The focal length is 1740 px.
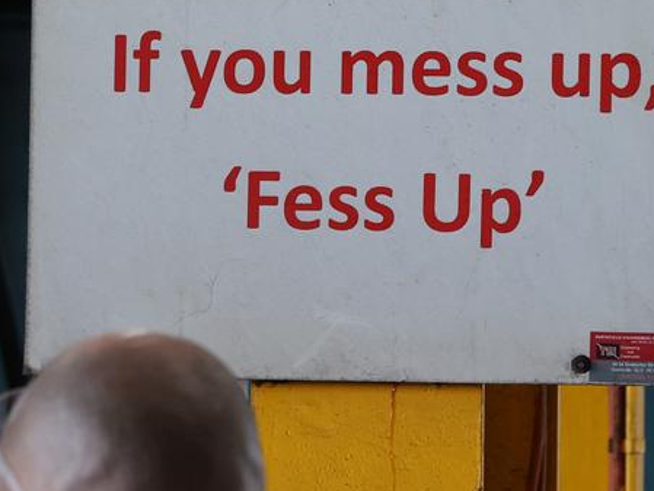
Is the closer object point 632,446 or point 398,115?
point 398,115

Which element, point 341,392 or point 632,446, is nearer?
point 341,392

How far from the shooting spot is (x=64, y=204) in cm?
184

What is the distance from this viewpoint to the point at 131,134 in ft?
6.02

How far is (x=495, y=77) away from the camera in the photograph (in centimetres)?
179

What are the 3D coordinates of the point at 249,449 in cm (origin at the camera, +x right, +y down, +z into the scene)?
(-5, 14, 119)

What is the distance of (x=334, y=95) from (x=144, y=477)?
740mm

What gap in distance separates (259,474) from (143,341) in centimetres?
12

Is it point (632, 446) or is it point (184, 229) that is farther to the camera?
point (632, 446)

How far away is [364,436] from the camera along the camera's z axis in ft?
6.02

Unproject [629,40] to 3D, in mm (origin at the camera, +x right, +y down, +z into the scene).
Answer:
(309, -210, 1763)

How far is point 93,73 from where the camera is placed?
1.85 m

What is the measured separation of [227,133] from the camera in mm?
1818

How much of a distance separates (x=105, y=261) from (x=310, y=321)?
22cm

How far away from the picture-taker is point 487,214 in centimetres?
178

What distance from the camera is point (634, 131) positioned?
5.74 feet

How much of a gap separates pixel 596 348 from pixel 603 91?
0.86 ft

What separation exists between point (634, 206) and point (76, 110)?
1.93 ft

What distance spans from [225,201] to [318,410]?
0.24 metres

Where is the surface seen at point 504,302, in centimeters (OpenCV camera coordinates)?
(18, 6, 178)

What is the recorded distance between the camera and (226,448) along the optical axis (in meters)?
1.17
